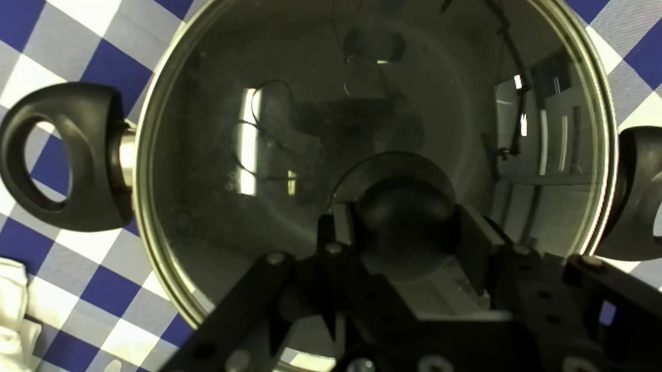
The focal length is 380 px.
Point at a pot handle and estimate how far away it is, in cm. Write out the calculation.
Location: (95, 155)
Edges: (68, 82), (68, 230)
Apparent span = 230 − 82 = 148 px
Actual span ≈ 7.9 cm
Depth = focal length × actual span ÷ apparent span = 380 × 7.9 ÷ 148 = 20.3 cm
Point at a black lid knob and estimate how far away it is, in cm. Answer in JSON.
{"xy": [403, 222], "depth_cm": 14.9}
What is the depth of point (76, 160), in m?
0.196
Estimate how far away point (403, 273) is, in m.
0.155
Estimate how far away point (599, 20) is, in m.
0.280
